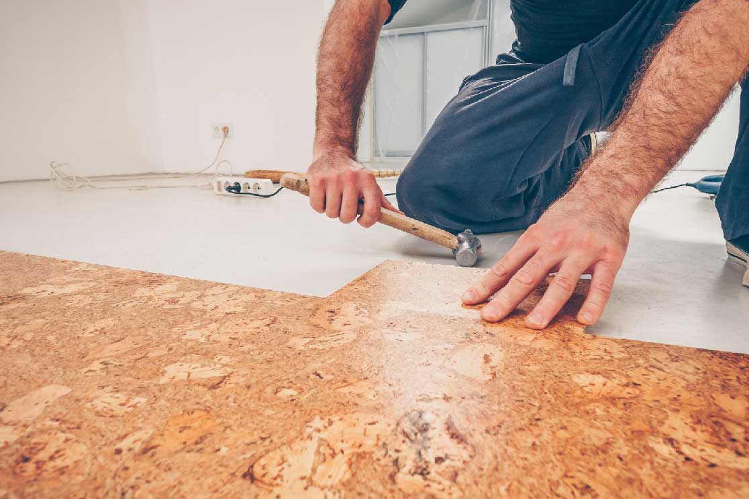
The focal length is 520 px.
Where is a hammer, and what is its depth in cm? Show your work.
Location: (410, 225)
Opposite edges: (281, 177), (479, 254)
Span in pixels = √((479 - 281)² + (254 - 177)²) = 212 px
Physical span ≈ 32.0 cm
Depth = focal length × physical span / span in pixels = 520 × 32.0 / 212 = 78.5 cm
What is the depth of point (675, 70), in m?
0.600
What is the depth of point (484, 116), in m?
0.932
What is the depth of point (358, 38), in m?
0.870
